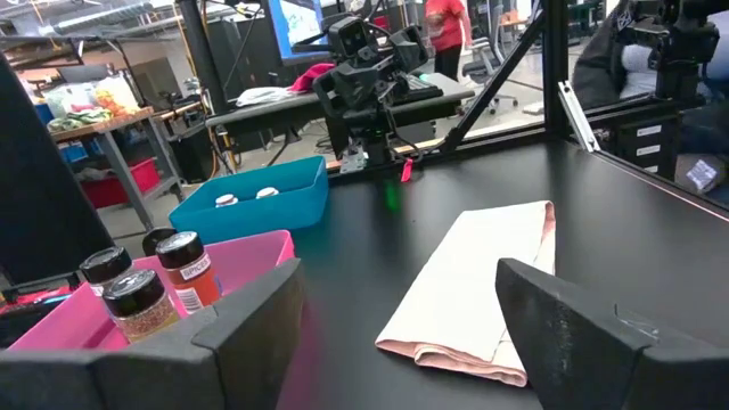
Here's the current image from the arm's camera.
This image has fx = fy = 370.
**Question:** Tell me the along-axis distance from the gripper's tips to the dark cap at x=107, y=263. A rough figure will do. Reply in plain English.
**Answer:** The approach depth from the fingertips to the dark cap at x=107, y=263 is about 24cm.

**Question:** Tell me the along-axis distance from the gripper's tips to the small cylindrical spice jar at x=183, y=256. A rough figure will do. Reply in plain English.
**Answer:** The approach depth from the fingertips to the small cylindrical spice jar at x=183, y=256 is about 24cm.

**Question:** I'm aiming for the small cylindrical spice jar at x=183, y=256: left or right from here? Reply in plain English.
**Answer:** To center on the small cylindrical spice jar at x=183, y=256, the arm must translate left.

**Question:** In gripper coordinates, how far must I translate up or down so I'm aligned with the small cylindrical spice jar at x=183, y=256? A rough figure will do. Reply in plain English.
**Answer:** The up/down move of the end effector in its own frame that lines it up with the small cylindrical spice jar at x=183, y=256 is 12cm down.

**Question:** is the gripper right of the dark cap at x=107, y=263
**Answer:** Yes

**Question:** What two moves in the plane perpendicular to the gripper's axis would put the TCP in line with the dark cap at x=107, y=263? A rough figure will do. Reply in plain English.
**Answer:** The sideways and vertical offset from the gripper's axis to the dark cap at x=107, y=263 is 28cm left and 13cm down.

